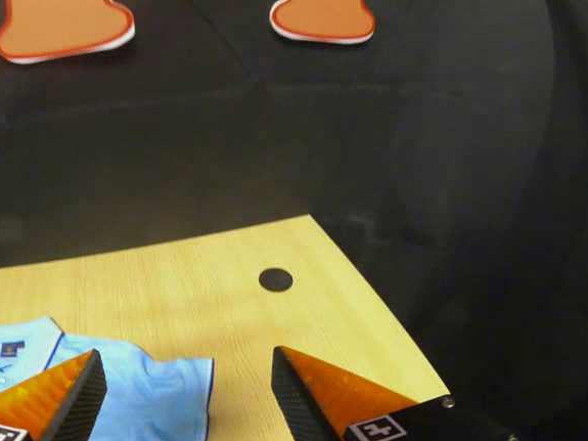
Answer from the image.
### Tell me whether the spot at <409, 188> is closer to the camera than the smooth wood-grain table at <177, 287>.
no

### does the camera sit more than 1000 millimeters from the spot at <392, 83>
no

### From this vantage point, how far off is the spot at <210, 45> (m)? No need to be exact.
About 0.33 meters from the camera.

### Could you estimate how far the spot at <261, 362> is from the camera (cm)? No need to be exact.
Close to 35 centimeters.

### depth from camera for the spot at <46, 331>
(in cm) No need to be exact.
The spot at <46, 331> sits about 32 centimeters away.

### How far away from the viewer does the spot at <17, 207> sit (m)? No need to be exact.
It's about 0.36 meters away.

